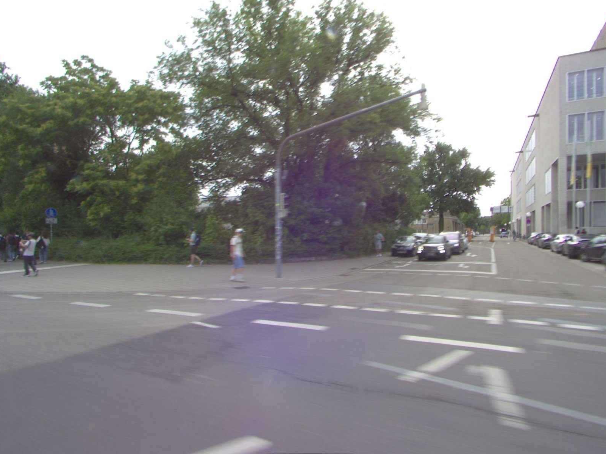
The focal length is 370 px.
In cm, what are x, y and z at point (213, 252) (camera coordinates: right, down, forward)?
(-460, 125, 1916)

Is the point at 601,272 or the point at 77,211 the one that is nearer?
the point at 601,272

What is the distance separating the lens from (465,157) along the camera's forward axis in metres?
69.4

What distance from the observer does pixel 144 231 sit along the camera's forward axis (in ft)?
65.4

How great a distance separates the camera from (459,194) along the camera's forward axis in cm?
7625

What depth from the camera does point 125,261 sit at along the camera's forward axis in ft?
62.3

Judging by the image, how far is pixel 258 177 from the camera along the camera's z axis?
25.3 metres

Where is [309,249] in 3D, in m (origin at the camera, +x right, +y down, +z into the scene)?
(0.37, 1.27, 21.53)

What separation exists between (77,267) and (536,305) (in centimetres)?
1831

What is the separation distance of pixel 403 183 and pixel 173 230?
2270 cm

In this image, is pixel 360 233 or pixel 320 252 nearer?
pixel 320 252

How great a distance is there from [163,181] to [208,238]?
4994mm

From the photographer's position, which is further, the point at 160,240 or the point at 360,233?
the point at 360,233

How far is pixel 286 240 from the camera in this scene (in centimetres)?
2099

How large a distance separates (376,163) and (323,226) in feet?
23.8

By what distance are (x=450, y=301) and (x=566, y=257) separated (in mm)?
21335

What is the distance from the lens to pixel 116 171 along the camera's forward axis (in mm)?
23483

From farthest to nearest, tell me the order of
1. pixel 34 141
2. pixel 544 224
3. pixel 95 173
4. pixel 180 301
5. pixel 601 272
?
pixel 544 224 > pixel 34 141 > pixel 95 173 > pixel 601 272 > pixel 180 301

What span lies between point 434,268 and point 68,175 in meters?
25.0

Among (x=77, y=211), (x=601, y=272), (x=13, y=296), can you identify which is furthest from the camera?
(x=77, y=211)

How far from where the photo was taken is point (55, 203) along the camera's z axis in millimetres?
27998

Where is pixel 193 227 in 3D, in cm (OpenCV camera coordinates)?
(-582, 5, 1995)

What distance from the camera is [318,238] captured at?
2204cm
